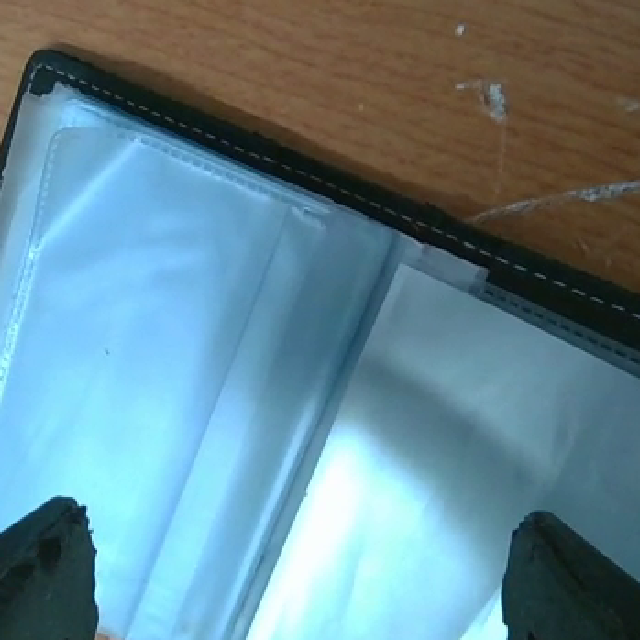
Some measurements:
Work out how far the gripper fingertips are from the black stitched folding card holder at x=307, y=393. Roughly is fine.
3 cm

